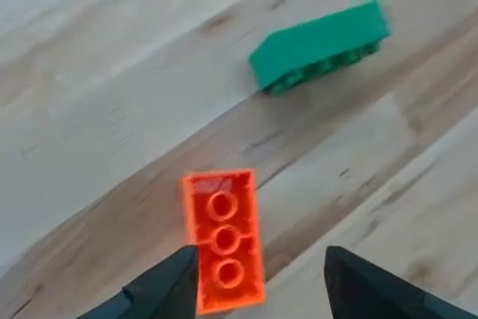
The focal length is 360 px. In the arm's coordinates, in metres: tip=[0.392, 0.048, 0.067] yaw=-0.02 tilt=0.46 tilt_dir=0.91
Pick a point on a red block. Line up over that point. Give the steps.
Red block: at (224, 240)
Going straight down, the gripper lands at: (220, 245)
Gap right in the picture ≈ 0.002 m
Gap up in the picture ≈ 0.002 m
Picture right, in the arm's axes = (cos(yaw), sin(yaw)) = (cos(-0.02), sin(-0.02)) = (1.000, -0.020)
Picture up, in the arm's axes = (-sin(yaw), cos(yaw)) = (0.020, 1.000)
Move = gap right · picture right + gap up · picture up = 0.002 · (1.000, -0.020) + 0.002 · (0.020, 1.000) = (0.002, 0.002) m
Goal = tip + move = (0.392, 0.048) + (0.002, 0.002) = (0.394, 0.050) m
Length of the move = √(0.002² + 0.002²) = 0.003 m
Lined up to begin with (within 0.02 m)? 0.003 < 0.02, so yes
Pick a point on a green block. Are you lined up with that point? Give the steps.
Green block: at (319, 46)
Going straight down, the gripper lands at: (220, 245)
Gap right in the picture ≈ 0.045 m
Gap up in the picture ≈ 0.094 m
Picture right, in the arm's axes = (cos(yaw), sin(yaw)) = (cos(-0.02), sin(-0.02)) = (1.000, -0.020)
Picture up, in the arm's axes = (-sin(yaw), cos(yaw)) = (0.020, 1.000)
Move = gap right · picture right + gap up · picture up = 0.045 · (1.000, -0.020) + 0.094 · (0.020, 1.000) = (0.047, 0.093) m
Goal = tip + move = (0.392, 0.048) + (0.047, 0.093) = (0.439, 0.141) m
Length of the move = √(0.047² + 0.093²) = 0.104 m
Lined up (within 0.02 m)? 0.104 ≥ 0.02, so no
